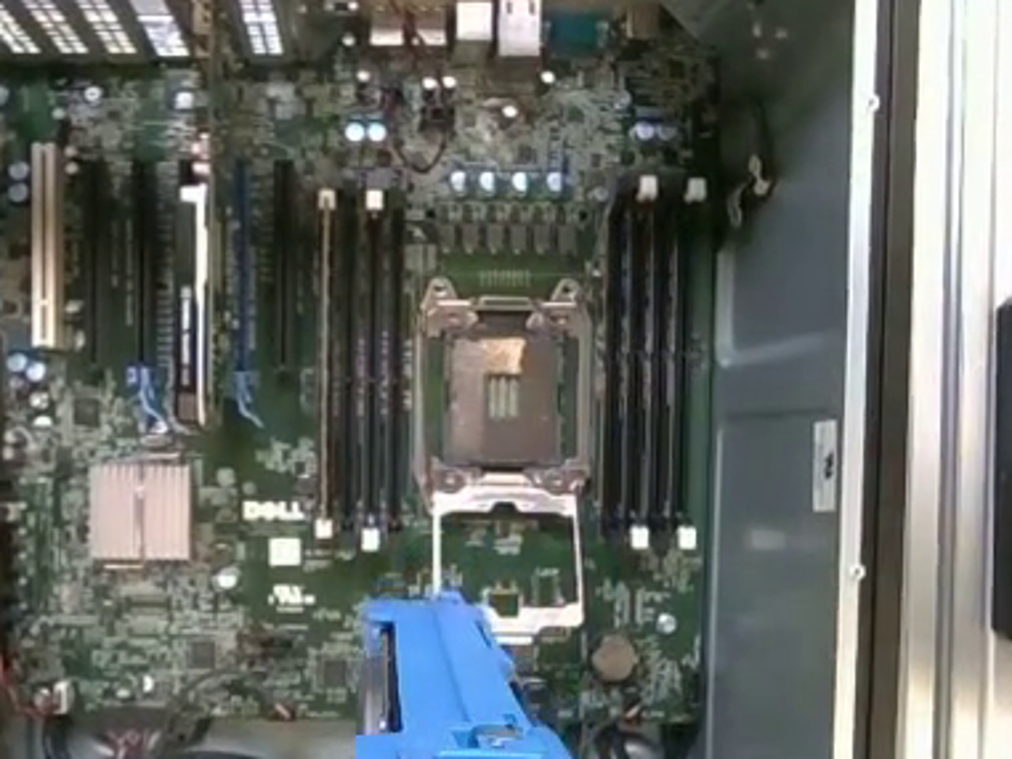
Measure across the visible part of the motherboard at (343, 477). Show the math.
Actual span ~ 29.2 cm
Endpoints: (343, 49), (343, 715)
Span in pixels = 715 - 49 = 666 px
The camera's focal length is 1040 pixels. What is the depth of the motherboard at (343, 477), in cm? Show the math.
Distance = focal length * actual span / span in pixels = 1040 * 29.2 / 666 = 45.6 cm
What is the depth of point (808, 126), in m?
0.357
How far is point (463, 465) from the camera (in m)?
0.457
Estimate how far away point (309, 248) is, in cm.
45.1
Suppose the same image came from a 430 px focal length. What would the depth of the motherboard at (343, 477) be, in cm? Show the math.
Distance = focal length * actual span / span in pixels = 430 * 29.2 / 666 = 18.9 cm
